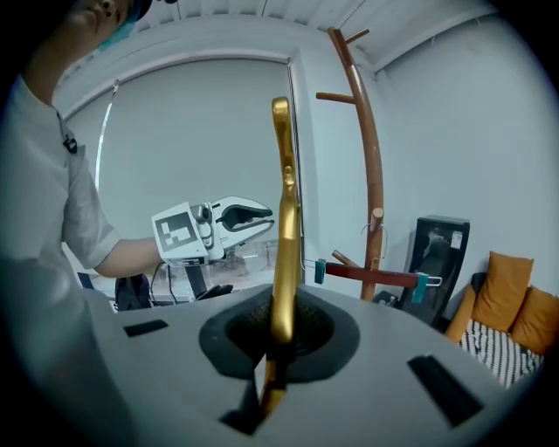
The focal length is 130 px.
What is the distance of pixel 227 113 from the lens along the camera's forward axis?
80.8cm

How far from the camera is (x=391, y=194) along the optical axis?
104.4cm

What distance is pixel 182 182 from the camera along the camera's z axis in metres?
0.796

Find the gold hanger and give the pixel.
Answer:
[281, 218]

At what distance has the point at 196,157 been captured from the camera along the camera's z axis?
0.801 m

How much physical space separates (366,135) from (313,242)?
0.811m

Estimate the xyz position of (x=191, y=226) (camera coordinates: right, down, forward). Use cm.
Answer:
(-13.0, 0.9, 16.9)

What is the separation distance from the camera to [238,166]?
0.890 metres

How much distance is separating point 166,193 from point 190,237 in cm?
96.1

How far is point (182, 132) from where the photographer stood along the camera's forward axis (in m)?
0.740

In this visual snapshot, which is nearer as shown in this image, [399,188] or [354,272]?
[354,272]

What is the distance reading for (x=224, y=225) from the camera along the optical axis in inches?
8.63

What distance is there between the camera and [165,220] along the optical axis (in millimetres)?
154

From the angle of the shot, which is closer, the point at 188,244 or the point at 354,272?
the point at 188,244

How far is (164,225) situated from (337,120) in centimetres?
114.8

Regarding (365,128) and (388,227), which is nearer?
(365,128)

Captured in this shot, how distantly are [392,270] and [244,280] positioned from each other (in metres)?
1.635

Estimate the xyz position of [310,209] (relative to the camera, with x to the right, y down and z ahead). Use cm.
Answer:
(20.6, -7.5, 94.1)
